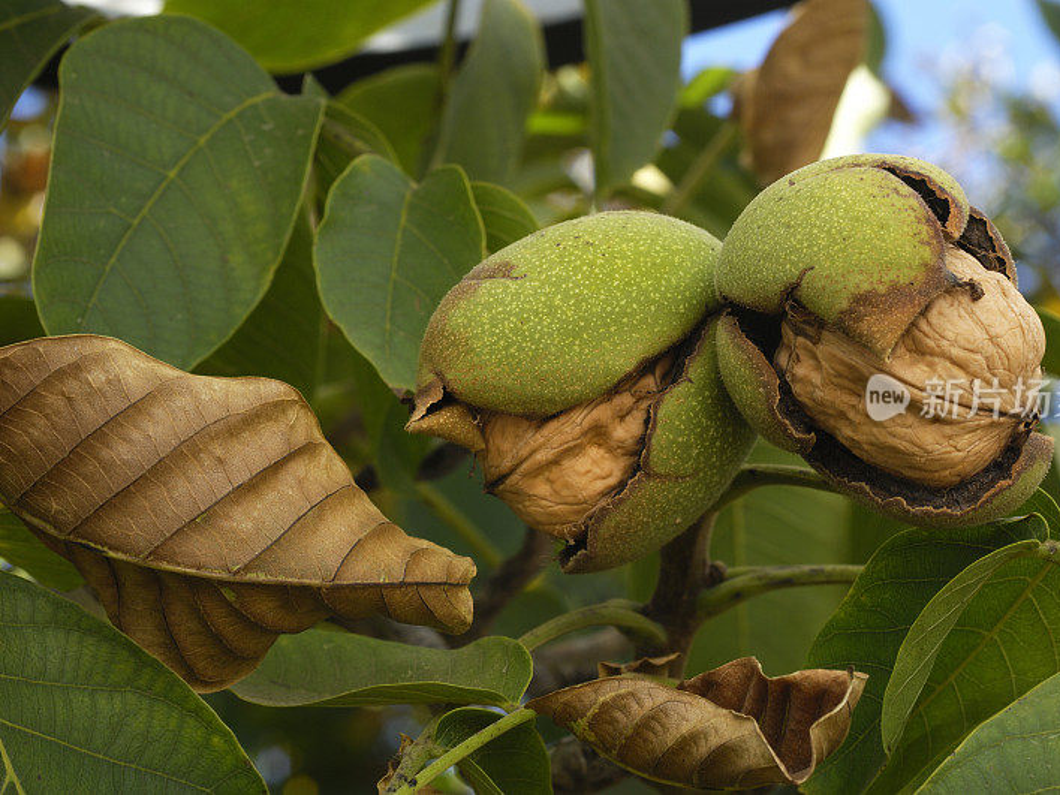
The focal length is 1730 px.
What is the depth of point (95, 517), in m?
0.208
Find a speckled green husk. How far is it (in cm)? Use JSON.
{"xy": [869, 298], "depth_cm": 20.6}
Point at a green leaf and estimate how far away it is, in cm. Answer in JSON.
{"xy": [168, 187], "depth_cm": 26.5}
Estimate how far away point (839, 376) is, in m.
0.213
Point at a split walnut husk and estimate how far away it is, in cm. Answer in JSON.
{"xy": [887, 333], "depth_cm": 20.7}
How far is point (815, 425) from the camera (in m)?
0.219
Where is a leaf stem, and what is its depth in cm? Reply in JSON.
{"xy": [770, 583], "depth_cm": 25.7}
